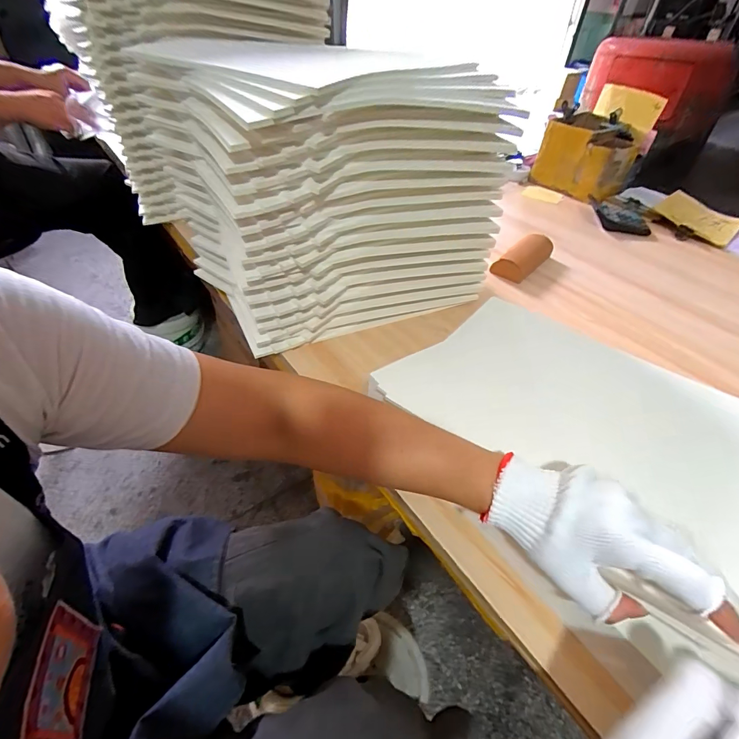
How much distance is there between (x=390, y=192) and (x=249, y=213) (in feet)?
0.567

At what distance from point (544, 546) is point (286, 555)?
0.296 meters

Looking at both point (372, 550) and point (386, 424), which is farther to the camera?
point (372, 550)

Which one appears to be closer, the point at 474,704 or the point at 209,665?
the point at 209,665

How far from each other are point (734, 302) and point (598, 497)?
2.492 feet

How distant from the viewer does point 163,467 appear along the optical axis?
1.381 meters

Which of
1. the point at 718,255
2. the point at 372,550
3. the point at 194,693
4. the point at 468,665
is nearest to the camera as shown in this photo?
the point at 194,693

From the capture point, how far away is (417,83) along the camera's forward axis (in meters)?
0.415

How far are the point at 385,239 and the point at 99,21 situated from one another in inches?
22.68

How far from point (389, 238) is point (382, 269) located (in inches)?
1.81

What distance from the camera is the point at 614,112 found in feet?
3.773

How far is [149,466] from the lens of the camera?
1.377 m

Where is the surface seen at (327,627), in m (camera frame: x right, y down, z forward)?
(-0.051, 0.311, 0.482)

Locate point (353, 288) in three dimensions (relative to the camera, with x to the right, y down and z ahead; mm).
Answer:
(-23, -112, 555)

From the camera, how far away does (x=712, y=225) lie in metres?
1.015

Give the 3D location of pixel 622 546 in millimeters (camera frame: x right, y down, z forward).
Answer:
(163, 114, 259)

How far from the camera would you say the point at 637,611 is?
266 millimetres

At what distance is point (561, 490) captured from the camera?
29.5 cm

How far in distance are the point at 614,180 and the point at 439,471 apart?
1.130 meters

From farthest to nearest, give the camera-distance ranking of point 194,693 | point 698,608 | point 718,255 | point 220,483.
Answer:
1. point 220,483
2. point 718,255
3. point 194,693
4. point 698,608

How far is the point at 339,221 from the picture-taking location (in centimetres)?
46.6

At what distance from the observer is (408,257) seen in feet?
1.841

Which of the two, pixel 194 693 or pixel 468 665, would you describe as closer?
pixel 194 693
